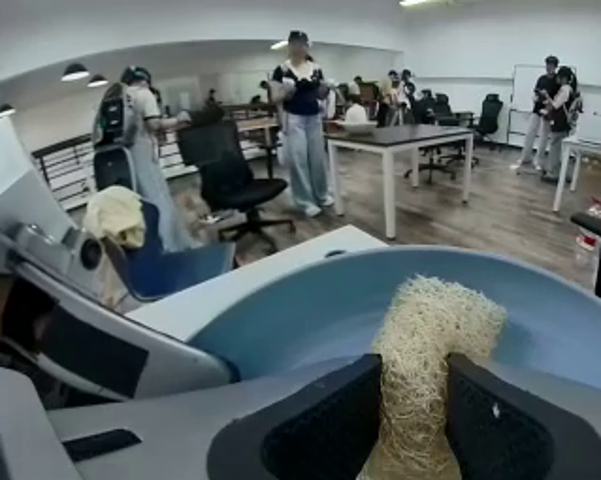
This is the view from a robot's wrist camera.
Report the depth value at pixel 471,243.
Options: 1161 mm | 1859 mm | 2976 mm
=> 1859 mm
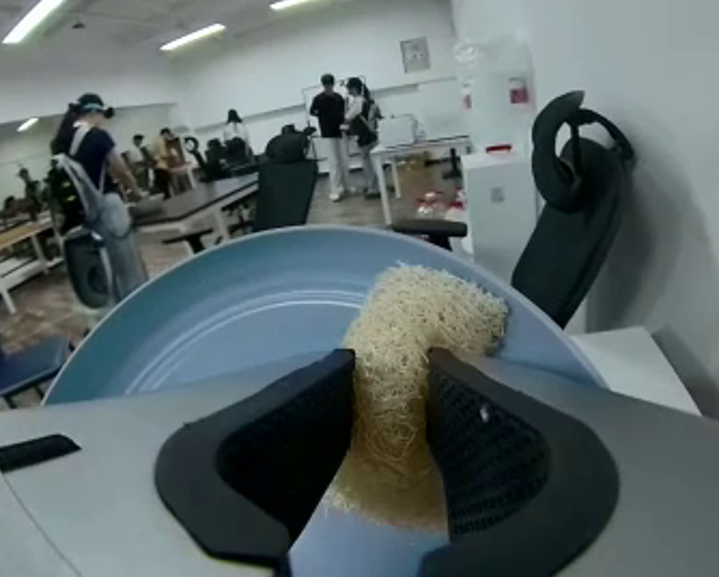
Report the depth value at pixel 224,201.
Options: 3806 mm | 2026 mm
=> 2026 mm
